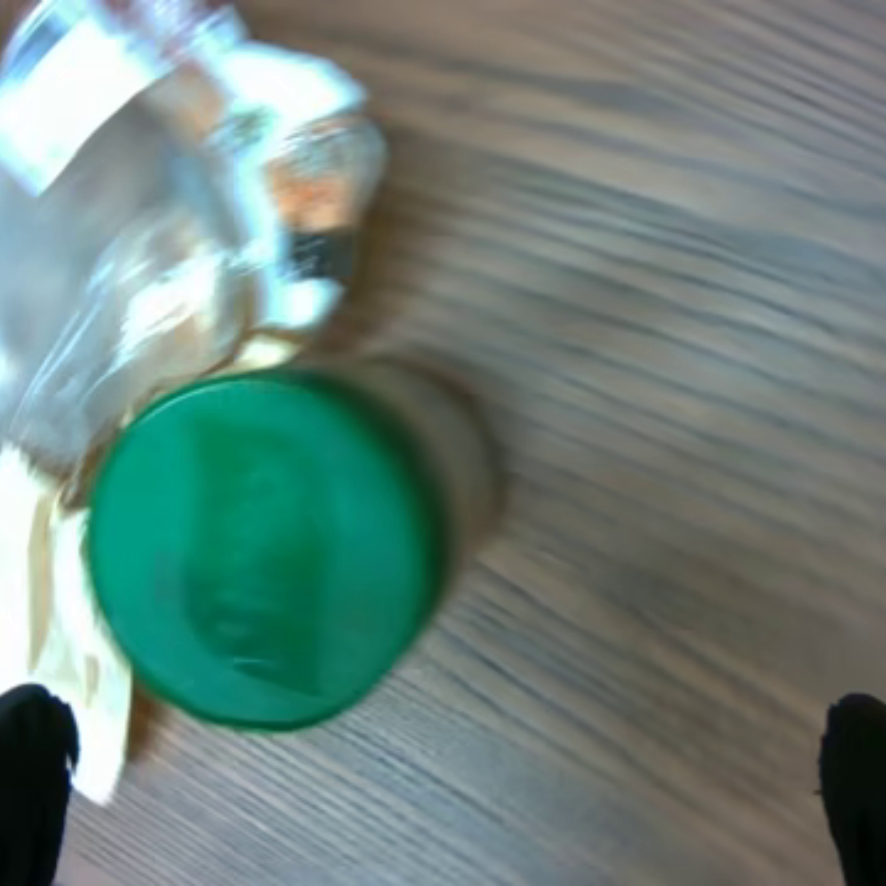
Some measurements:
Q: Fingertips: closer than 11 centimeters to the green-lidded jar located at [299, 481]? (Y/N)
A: Y
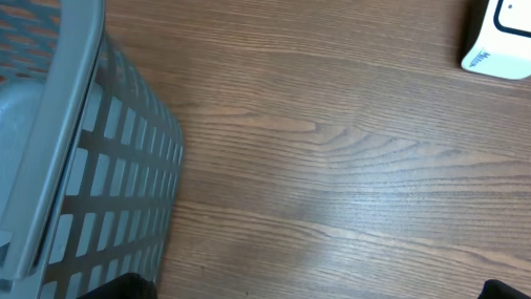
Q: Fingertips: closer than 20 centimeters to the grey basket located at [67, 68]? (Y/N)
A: Y
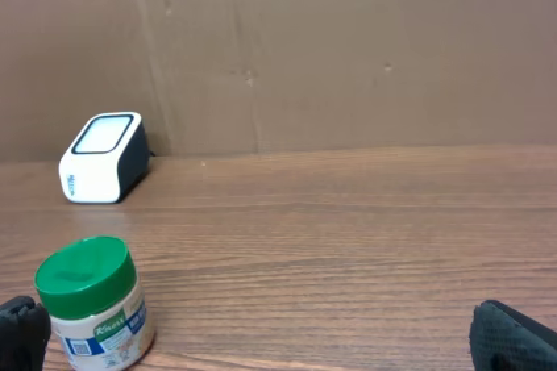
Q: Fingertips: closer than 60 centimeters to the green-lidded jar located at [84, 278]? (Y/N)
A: Y
